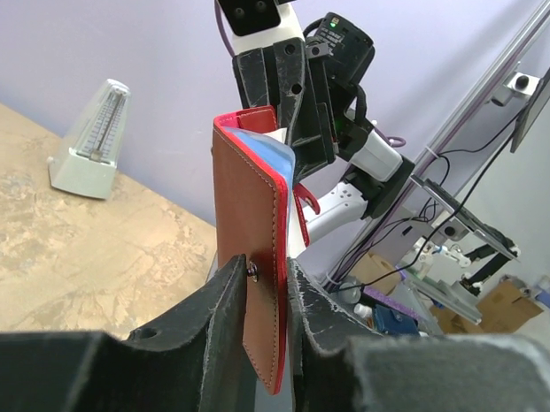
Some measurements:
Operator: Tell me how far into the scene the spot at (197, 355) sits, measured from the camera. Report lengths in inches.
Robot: In camera coordinates, the spot at (197, 355) has a depth of 2.8 in.
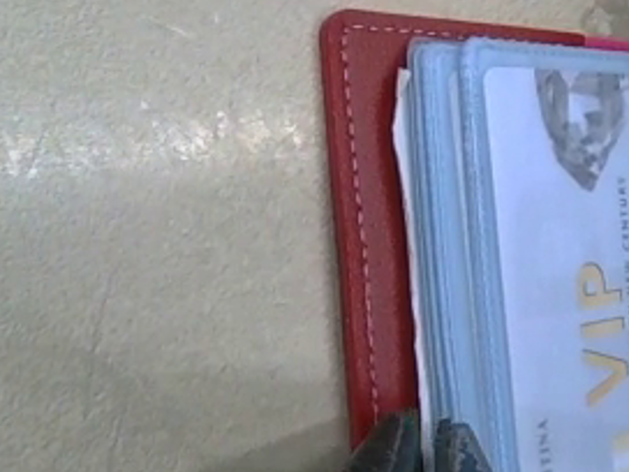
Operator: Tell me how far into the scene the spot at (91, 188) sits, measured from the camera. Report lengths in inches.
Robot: In camera coordinates, the spot at (91, 188) has a depth of 5.3 in.
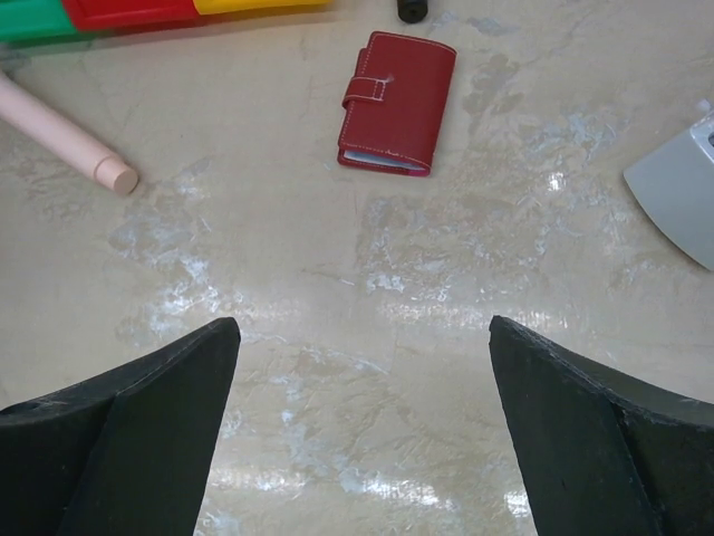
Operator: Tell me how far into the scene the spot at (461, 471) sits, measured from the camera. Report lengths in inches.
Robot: In camera coordinates, the spot at (461, 471) has a depth of 12.1 in.
